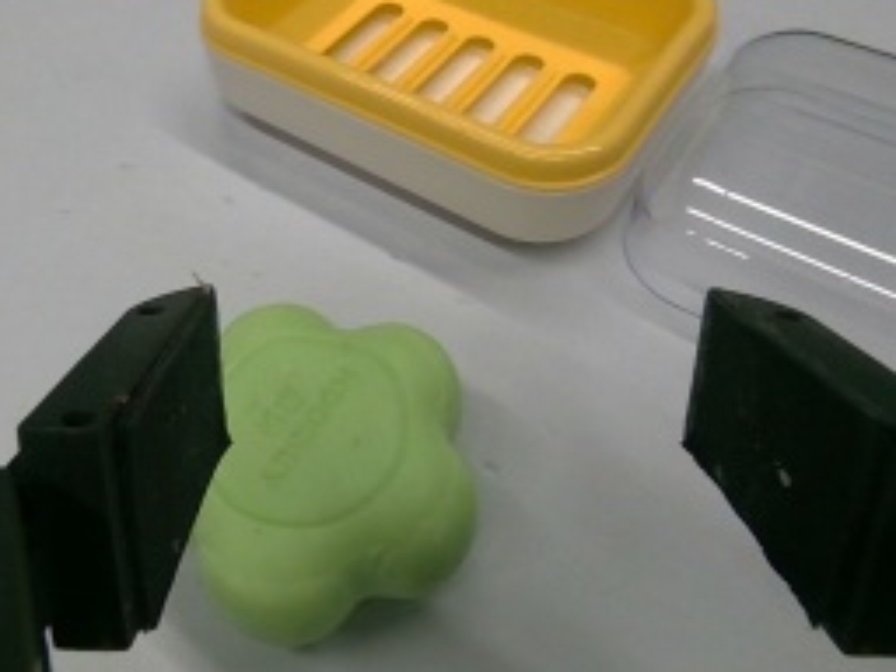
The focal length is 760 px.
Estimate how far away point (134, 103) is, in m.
0.245
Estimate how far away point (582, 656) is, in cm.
14.5
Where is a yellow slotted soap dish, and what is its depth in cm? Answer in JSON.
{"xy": [463, 50], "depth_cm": 24.0}
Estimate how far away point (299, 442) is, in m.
0.135
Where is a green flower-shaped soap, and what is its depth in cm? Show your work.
Location: (341, 460)
Edge pixels: (317, 641), (364, 326)
Span in the image = √((364 - 317)² + (641 - 326)²) = 318 px
Actual span ≈ 5.8 cm
Distance = focal length · actual span / span in the image = 760 · 5.8 / 318 = 13.9 cm
